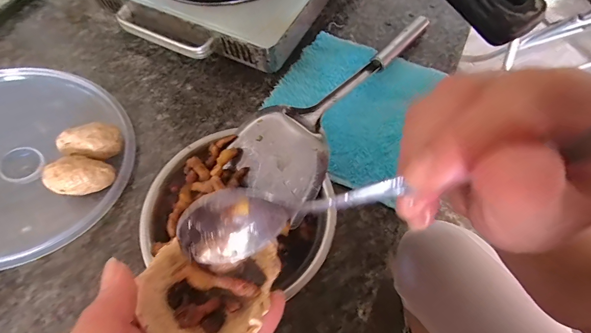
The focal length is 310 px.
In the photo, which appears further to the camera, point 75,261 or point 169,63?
point 169,63

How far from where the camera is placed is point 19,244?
27.5cm

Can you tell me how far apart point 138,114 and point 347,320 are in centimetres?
30.1

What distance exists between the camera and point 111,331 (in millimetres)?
125

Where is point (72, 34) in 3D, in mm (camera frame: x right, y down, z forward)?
(-302, -179, 413)

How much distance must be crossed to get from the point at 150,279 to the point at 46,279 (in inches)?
7.26

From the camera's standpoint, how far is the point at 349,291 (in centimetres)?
25.7

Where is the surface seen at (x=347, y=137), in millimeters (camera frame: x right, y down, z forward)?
(53, -29, 314)

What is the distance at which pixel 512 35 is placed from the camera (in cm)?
15.3

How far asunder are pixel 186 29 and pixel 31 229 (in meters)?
0.252

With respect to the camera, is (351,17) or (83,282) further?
(351,17)

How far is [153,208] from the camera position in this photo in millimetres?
249

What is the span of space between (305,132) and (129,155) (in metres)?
0.192

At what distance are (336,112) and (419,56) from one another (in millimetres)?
132

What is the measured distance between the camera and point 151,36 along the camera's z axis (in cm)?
34.4

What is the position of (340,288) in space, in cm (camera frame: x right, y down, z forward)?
(3.7, 10.0, 25.8)

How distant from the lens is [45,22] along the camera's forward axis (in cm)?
42.3

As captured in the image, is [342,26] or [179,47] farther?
[342,26]

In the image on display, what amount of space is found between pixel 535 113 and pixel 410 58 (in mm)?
305

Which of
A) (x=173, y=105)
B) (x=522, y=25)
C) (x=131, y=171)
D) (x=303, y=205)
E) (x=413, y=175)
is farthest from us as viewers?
(x=173, y=105)

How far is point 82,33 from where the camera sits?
414mm

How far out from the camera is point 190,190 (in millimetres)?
259

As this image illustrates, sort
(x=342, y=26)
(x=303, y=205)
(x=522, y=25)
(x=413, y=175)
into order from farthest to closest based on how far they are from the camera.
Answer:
(x=342, y=26) > (x=303, y=205) > (x=522, y=25) > (x=413, y=175)
